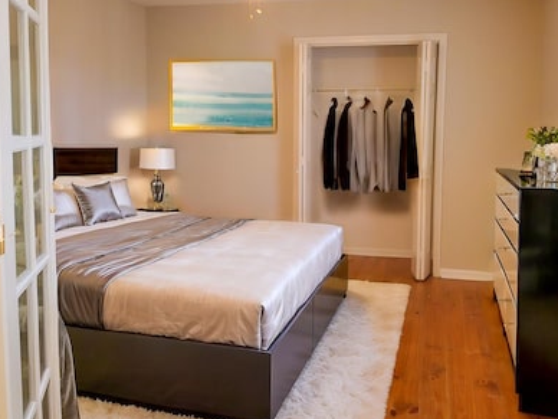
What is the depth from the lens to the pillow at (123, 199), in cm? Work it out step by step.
Edges: (117, 177), (129, 216)
True size parallel to the image plane ≈ 34.0 cm
Size in the image = √((129 - 117)² + (216 - 177)²) = 41 px
Focal length ≈ 510 px
Distance = focal length · true size / size in the image = 510 · 34.0 / 41 = 422.9 cm
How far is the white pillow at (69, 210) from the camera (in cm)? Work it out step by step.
Edges: (61, 189), (61, 230)
True size parallel to the image plane ≈ 29.7 cm
Size in the image = 230 - 189 = 41 px
Distance = focal length · true size / size in the image = 510 · 29.7 / 41 = 369.4 cm
